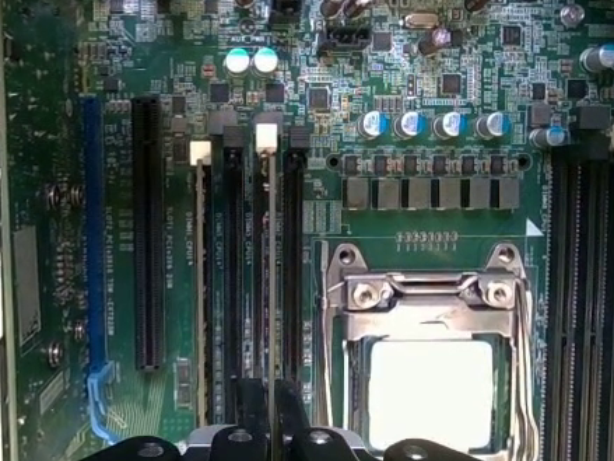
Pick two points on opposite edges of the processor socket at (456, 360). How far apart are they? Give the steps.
Actual span: about 6.6 cm
Edges: (345, 361), (531, 360)
Span in the image = sqrt((531 - 345)^2 + (361 - 360)^2) = 186 px
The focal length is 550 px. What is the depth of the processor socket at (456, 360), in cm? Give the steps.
Distance = focal length * actual span / span in the image = 550 * 6.6 / 186 = 19.5 cm
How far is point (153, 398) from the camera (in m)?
0.192
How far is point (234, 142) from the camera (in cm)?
16.9
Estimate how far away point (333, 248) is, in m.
0.190
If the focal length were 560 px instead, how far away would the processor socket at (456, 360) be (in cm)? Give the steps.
Distance = focal length * actual span / span in the image = 560 * 6.6 / 186 = 19.9 cm
